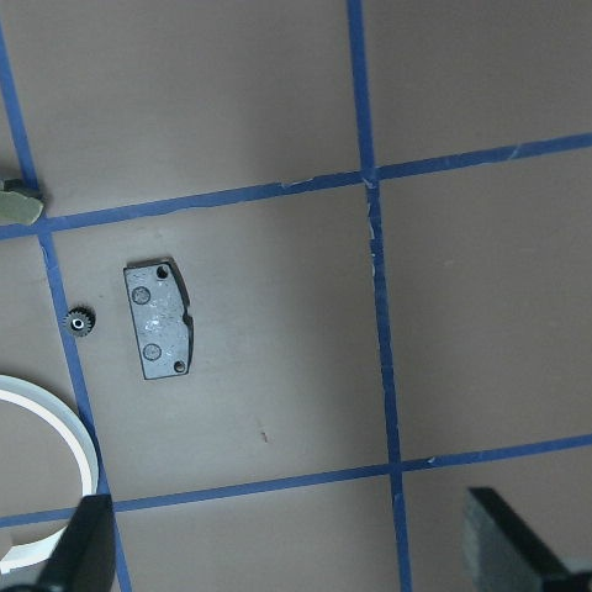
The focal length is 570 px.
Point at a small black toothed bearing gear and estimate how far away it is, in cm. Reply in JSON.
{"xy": [80, 320], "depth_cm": 42.5}
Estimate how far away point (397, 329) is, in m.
0.44
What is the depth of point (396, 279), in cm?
43.0
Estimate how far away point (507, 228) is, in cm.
42.1
